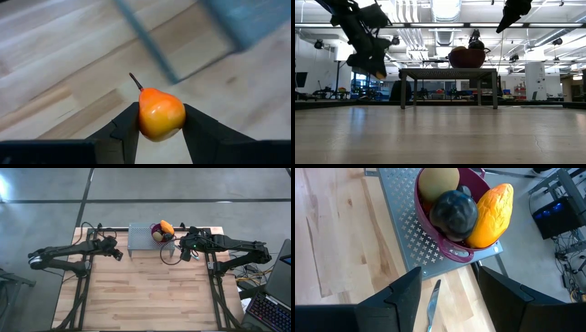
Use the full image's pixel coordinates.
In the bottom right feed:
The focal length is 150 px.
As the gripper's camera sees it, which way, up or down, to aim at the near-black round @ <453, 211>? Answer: Up.
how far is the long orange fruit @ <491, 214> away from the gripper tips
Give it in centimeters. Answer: 11.5 centimetres.
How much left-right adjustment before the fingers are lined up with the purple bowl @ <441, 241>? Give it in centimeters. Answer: Left: 0.9 centimetres.
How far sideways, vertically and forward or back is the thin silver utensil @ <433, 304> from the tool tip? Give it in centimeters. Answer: Left: 2.8 centimetres / down: 19.4 centimetres / forward: 19.3 centimetres.
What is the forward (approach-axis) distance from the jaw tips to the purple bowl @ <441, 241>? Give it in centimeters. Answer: 6.8 centimetres.
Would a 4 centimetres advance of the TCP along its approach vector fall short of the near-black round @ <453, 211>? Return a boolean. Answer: True
